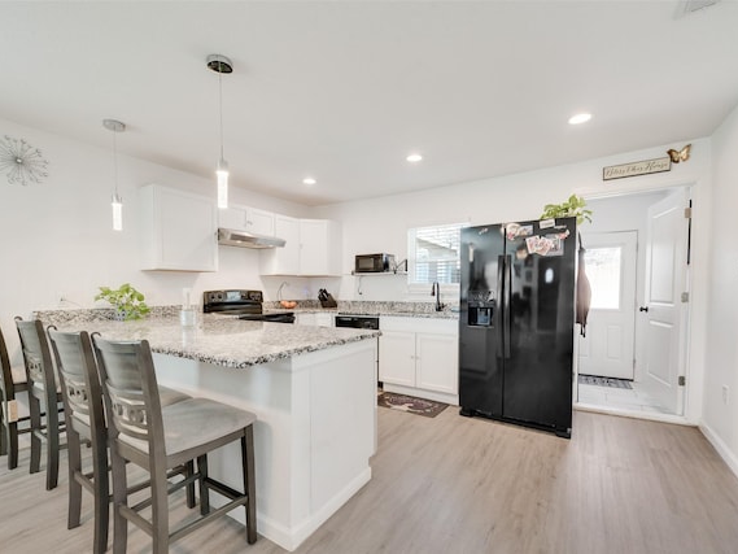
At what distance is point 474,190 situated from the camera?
3916 millimetres

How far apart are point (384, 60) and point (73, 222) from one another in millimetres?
2831

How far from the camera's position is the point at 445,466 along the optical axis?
227cm

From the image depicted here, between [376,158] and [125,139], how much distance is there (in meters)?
2.15

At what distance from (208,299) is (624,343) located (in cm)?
516

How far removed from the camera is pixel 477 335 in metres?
3.11

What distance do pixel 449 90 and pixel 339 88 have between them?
0.68 meters

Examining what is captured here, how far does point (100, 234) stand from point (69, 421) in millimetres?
1883

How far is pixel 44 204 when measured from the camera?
2.66 m

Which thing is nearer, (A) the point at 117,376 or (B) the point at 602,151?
(A) the point at 117,376

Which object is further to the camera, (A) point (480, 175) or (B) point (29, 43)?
(A) point (480, 175)

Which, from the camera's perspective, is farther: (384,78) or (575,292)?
(575,292)

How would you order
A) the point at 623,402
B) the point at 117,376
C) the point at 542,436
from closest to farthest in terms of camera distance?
the point at 117,376 → the point at 542,436 → the point at 623,402

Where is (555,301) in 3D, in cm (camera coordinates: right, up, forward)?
(153, -20, 275)

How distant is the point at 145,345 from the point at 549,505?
216 centimetres

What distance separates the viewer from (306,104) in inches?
88.5

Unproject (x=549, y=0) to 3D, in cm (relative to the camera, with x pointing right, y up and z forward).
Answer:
(76, 116, 141)

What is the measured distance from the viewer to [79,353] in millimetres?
1426

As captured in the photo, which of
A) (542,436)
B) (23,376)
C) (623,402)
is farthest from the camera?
(623,402)

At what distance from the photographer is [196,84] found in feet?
6.63

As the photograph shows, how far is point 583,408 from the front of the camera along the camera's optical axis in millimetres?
3290

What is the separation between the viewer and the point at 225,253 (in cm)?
405

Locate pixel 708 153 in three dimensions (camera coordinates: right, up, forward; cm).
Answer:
(282, 102, 278)
